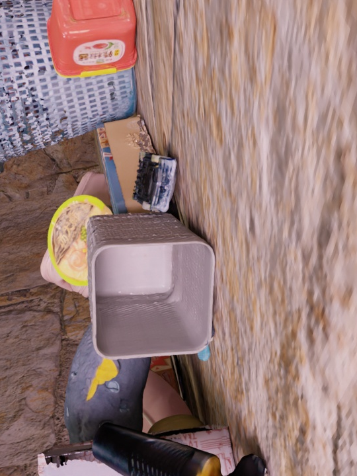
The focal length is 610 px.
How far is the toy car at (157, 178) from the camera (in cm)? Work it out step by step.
Opposite edges: (159, 155), (150, 211)
Real size parallel to the image plane ≈ 5.1 cm
Apparent size = √((159 - 150)² + (211 - 155)²) = 57 px
Distance = focal length × real size / apparent size = 610 × 5.1 / 57 = 54.6 cm
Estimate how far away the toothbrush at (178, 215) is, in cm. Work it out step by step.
Opposite edges: (169, 203), (215, 331)
Real size parallel to the image plane ≈ 12.4 cm
Apparent size = √((215 - 169)² + (331 - 203)²) = 136 px
Distance = focal length × real size / apparent size = 610 × 12.4 / 136 = 55.6 cm
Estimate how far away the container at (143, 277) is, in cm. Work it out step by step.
Opposite edges: (150, 213), (150, 357)
Real size parallel to the image plane ≈ 11.8 cm
Apparent size = 357 - 213 = 144 px
Distance = focal length × real size / apparent size = 610 × 11.8 / 144 = 50.0 cm
